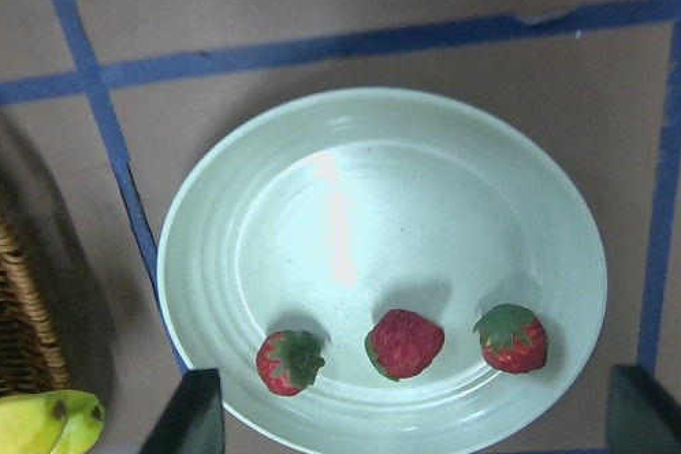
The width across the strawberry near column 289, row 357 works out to 0.030 m.
